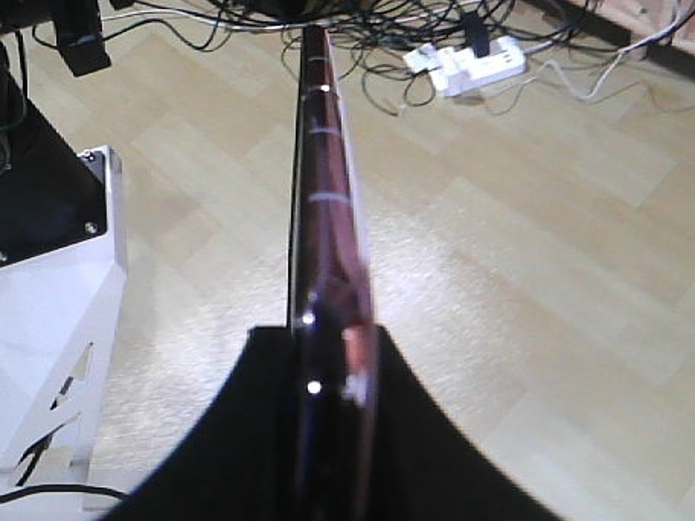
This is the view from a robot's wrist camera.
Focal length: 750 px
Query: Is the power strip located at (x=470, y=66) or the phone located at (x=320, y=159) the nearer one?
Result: the phone
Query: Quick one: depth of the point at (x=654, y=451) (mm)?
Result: approx. 1140mm
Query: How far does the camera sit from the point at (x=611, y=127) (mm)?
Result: approx. 1419mm
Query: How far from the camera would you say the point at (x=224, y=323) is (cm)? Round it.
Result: approx. 134cm
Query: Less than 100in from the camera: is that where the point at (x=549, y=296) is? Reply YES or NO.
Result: YES
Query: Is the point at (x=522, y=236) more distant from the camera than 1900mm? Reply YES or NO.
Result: NO
